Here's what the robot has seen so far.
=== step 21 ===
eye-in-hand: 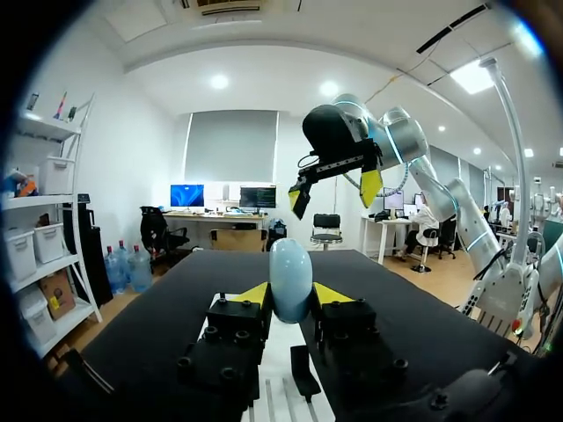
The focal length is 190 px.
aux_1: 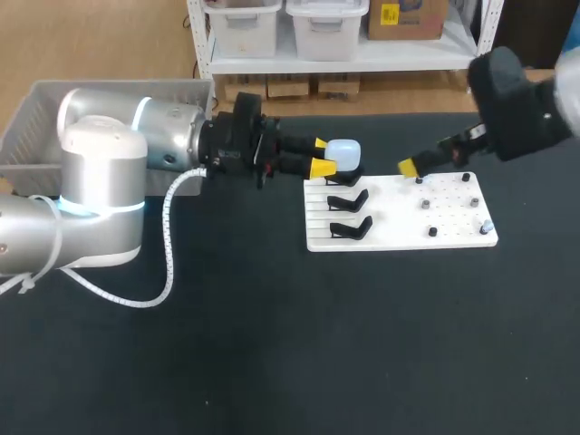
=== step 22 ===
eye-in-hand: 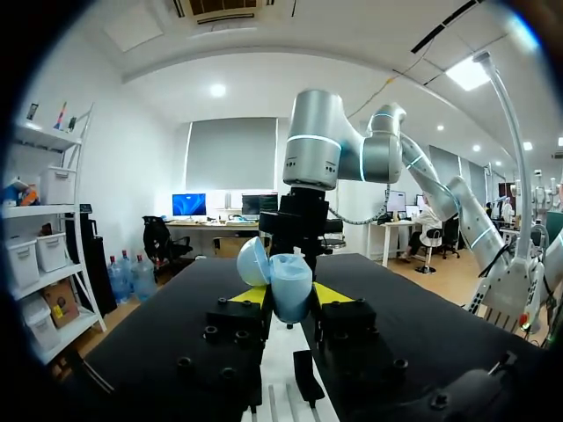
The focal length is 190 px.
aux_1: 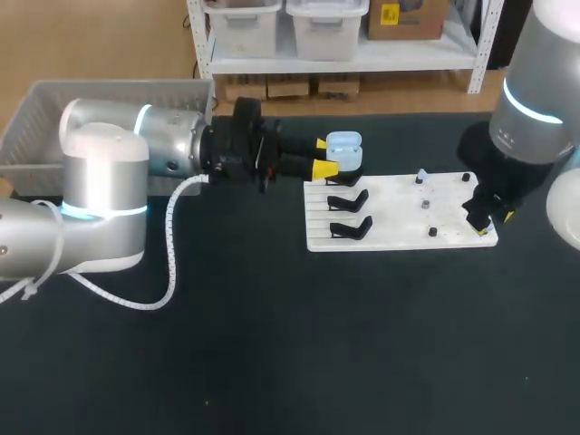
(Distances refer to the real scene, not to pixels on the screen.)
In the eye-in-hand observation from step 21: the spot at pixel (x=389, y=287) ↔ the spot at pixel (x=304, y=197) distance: 0.34 m
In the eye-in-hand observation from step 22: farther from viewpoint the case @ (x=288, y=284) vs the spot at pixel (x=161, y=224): the spot at pixel (x=161, y=224)
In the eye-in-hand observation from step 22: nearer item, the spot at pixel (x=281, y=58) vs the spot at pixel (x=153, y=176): the spot at pixel (x=281, y=58)
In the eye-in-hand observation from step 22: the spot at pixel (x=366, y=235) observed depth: 2.83 m
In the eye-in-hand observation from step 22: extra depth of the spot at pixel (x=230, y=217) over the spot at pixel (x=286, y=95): 0.48 m
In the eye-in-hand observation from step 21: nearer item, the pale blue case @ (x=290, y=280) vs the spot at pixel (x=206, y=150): the pale blue case @ (x=290, y=280)
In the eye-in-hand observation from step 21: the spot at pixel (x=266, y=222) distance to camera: 2.80 m
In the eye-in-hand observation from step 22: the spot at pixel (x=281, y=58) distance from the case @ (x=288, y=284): 2.06 m
